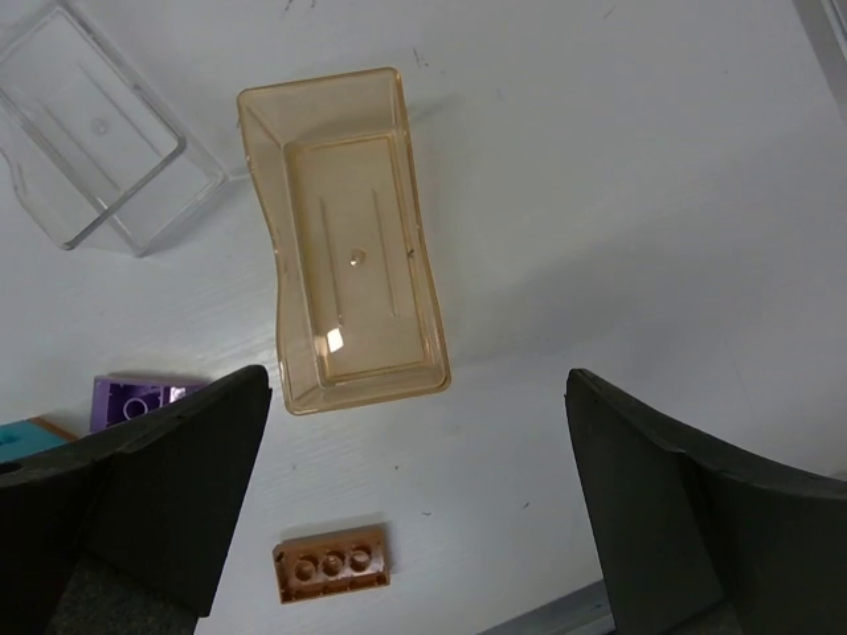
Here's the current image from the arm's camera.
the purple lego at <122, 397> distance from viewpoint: 295 mm
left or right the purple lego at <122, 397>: Left
